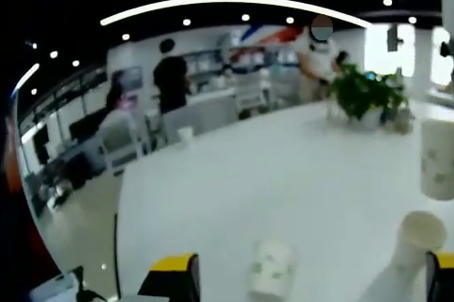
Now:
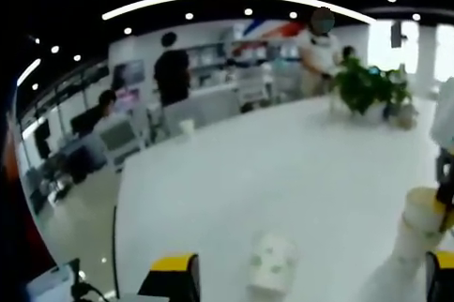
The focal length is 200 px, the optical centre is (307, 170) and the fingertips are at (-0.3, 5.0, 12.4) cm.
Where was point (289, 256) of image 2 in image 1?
[289, 262]
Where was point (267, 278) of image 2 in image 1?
[268, 283]
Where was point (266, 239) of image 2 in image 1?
[266, 246]
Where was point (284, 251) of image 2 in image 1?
[285, 258]
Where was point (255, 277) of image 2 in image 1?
[256, 283]
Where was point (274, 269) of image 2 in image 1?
[274, 275]
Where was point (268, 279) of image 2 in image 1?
[269, 285]
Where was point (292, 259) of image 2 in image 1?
[291, 264]
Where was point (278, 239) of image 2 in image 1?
[278, 246]
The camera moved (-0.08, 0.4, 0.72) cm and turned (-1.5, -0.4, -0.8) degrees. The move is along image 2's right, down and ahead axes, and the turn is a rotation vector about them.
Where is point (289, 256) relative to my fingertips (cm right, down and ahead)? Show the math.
Same point in image 1: (289, 262)
Lens distortion: small
Without the rotation = (289, 262) rotated by (1.5, 0.4, 0.8) degrees = (289, 255)
Disparity in y = 255 - 256 = -1 px, too small to triangulate
Estimated depth ~ 27.6 cm
Right of the camera ~ -2.7 cm
Down from the camera ~ 12.6 cm
From the fingertips = (right, down, depth) - fingertips = (-2.7, 12.6, 27.6) - (-0.3, 5.0, 12.4) = (-2.4, 7.6, 15.2) cm
Between the fingers? no
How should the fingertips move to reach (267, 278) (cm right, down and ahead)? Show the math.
Same point in image 1: (268, 283)
Lens distortion: too large to triangulate
Estimated depth ~ 24.1 cm
Right of the camera ~ -5.5 cm
Down from the camera ~ 14.7 cm
From the fingertips = (right, down, depth) - fingertips = (-5.5, 14.7, 24.1) - (-0.3, 5.0, 12.4) = (-5.2, 9.7, 11.7) cm
Between the fingers? no
